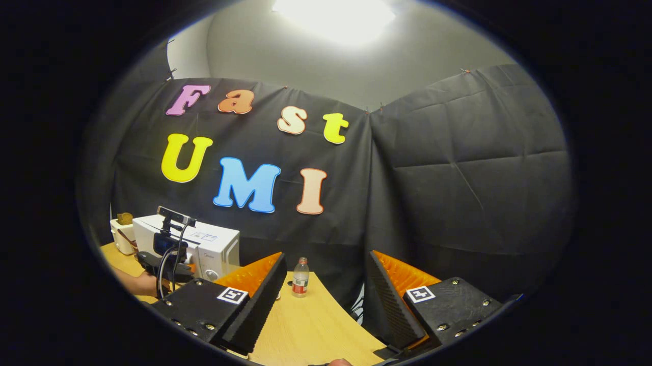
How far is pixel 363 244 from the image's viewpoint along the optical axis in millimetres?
997

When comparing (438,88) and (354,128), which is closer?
(438,88)

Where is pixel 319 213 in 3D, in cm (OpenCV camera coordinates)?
(-4.5, 19.1, 99.2)

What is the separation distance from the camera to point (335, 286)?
0.958 meters

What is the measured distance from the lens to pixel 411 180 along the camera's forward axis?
0.677 meters

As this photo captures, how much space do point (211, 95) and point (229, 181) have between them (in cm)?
73.1

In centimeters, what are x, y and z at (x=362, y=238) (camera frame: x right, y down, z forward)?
(23.4, 38.4, 99.2)

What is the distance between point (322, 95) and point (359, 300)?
193.9 centimetres

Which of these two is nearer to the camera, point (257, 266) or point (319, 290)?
point (257, 266)

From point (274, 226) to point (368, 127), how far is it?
1.007 metres

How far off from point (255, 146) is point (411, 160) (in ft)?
2.831

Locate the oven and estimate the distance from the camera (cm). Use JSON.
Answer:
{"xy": [209, 246], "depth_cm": 38.5}

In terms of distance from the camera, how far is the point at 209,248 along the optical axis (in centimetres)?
37.2

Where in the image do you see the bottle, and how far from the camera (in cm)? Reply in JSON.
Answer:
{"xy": [300, 277], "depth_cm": 54.6}

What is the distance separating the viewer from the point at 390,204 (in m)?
0.831

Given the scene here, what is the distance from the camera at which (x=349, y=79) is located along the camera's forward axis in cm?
133.6

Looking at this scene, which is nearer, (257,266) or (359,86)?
(257,266)

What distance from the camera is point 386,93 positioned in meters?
1.417

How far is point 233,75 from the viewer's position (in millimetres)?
958
